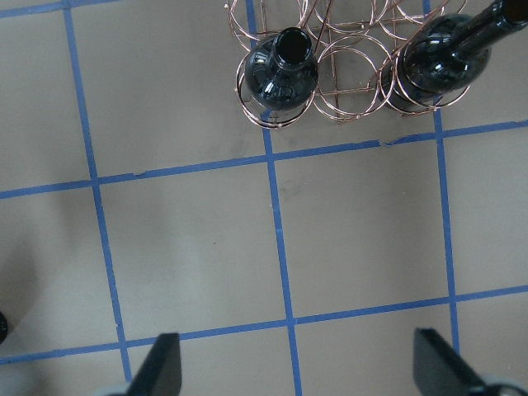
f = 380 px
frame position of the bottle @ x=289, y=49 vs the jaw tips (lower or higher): higher
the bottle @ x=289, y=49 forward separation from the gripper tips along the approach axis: 5.0 inches
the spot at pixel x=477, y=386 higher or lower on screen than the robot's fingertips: lower
